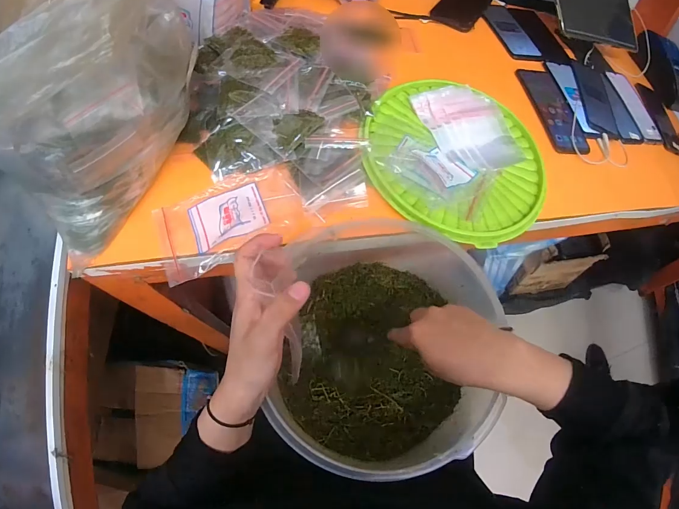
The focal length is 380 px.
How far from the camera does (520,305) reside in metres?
1.10

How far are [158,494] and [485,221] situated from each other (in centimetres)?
46.2

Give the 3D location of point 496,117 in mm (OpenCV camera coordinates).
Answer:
(222, -186, 462)

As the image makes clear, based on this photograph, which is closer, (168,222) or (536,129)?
(168,222)

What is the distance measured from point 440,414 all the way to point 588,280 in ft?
3.48

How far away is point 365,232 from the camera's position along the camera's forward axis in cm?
39.4

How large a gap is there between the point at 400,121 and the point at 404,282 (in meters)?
0.20

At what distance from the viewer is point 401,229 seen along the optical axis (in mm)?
400

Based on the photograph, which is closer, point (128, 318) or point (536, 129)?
point (536, 129)

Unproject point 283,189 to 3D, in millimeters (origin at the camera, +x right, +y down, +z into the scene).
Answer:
(-62, -73, 411)

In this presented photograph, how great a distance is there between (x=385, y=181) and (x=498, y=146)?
177mm

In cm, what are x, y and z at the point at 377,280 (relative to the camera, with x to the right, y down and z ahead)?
(4.6, 3.1, 45.0)

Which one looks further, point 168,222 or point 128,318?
point 128,318

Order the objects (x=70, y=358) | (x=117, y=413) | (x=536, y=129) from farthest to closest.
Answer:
(x=117, y=413) > (x=536, y=129) > (x=70, y=358)

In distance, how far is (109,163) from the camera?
12.15 inches

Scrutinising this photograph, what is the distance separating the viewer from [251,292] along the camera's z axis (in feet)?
0.87

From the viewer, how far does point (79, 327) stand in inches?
15.63

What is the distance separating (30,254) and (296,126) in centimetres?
39.9

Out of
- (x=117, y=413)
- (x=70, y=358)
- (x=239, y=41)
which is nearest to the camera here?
(x=70, y=358)

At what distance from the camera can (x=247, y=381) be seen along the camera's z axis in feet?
0.81

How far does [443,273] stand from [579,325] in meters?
1.19

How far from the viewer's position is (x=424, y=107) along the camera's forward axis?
1.506 ft

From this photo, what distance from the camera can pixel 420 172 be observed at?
0.42 meters
